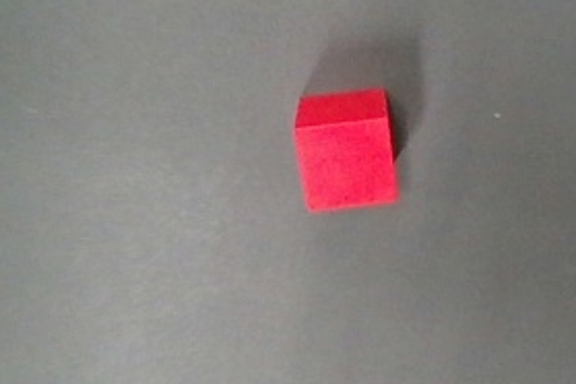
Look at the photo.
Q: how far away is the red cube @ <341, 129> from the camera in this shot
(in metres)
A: 0.298
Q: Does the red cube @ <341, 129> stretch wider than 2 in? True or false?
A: false
